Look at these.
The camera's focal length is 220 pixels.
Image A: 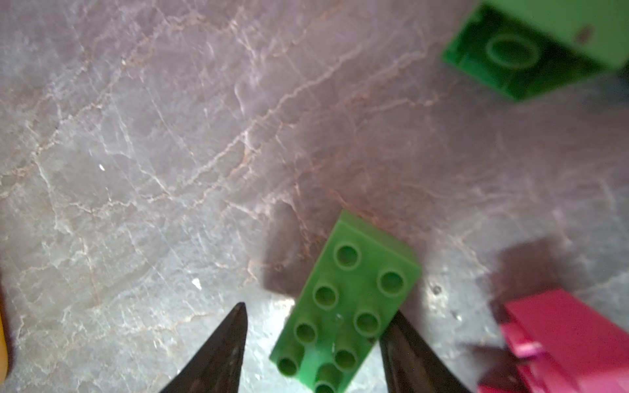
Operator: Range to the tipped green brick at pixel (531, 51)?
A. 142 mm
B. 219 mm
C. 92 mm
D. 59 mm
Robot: D
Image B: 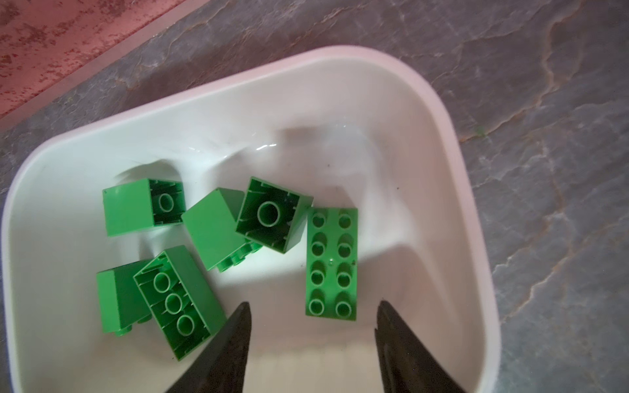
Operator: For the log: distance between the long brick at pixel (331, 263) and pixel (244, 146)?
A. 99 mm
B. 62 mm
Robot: A
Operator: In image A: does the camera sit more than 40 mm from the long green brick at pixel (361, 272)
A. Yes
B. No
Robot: A
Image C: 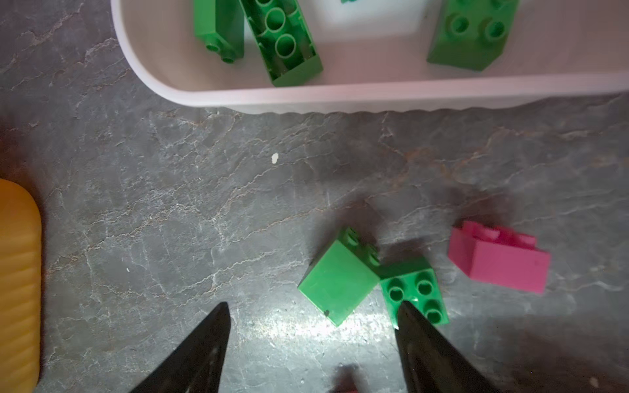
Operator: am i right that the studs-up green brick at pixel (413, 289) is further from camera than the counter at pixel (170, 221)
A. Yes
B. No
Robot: B
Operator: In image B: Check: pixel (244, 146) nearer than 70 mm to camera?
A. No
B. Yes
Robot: A
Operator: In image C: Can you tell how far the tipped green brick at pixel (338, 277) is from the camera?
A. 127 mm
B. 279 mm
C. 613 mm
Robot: A
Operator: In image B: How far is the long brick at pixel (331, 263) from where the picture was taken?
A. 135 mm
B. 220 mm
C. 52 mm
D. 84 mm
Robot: A
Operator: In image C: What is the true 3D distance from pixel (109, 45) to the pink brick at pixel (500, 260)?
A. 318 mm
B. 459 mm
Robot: A
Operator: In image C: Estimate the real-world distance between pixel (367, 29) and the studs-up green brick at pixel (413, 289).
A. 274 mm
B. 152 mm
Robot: B
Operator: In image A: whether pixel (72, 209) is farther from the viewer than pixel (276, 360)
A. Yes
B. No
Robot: A
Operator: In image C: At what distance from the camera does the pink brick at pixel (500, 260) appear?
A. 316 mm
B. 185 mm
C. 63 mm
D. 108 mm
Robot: D
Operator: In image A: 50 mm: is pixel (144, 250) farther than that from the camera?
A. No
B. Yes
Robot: B
